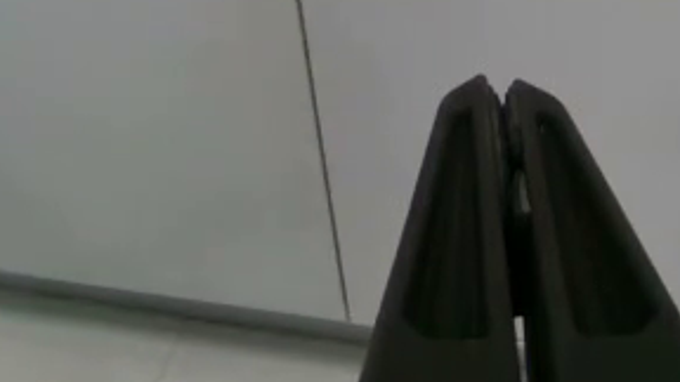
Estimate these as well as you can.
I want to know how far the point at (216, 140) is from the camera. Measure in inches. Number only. 25.4
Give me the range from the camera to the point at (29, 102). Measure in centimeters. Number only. 67.7
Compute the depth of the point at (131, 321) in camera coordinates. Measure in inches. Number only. 36.8
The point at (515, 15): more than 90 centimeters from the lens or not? nope
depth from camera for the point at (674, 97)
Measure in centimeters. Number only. 49.0
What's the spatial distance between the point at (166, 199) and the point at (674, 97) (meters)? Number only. 0.442
